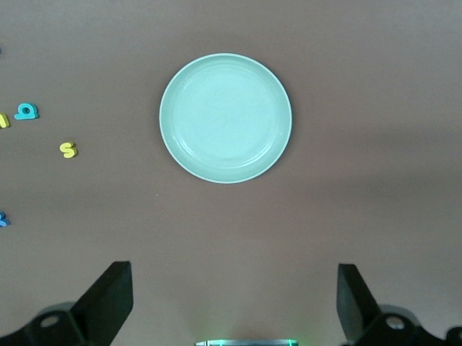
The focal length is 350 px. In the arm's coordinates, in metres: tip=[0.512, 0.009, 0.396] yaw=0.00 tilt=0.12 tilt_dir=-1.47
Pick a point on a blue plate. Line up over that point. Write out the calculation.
Blue plate: at (226, 107)
Where the gripper would land: (248, 124)
Error right in the picture ≈ -0.034 m
Error up in the picture ≈ 0.027 m
Picture right, in the arm's axes = (cos(yaw), sin(yaw)) = (cos(0.00), sin(0.00)) = (1.000, 0.000)
Picture up, in the arm's axes = (-sin(yaw), cos(yaw)) = (0.000, 1.000)
Move = error right * picture right + error up * picture up = -0.034 * (1.000, 0.000) + 0.027 * (0.000, 1.000) = (-0.034, 0.027) m
Target = tip + move = (0.512, 0.009) + (-0.034, 0.027) = (0.478, 0.036) m
Length of the move = sqrt((-0.034)^2 + 0.027^2) = 0.043 m
Already lined up (within 0.02 m)? 0.043 >= 0.02, so no
